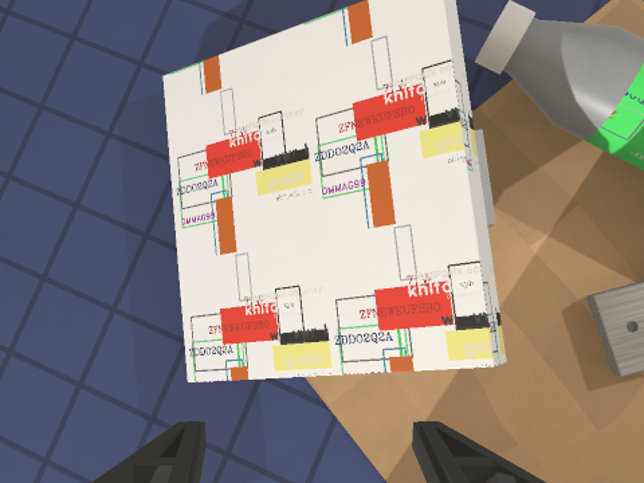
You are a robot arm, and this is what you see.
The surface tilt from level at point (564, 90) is 52°.
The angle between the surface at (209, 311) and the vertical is 63°.
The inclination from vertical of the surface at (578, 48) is 70°.
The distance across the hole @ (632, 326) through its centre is 0.5 centimeters.
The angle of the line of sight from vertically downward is 7°.
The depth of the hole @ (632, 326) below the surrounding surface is 0.5 centimeters.
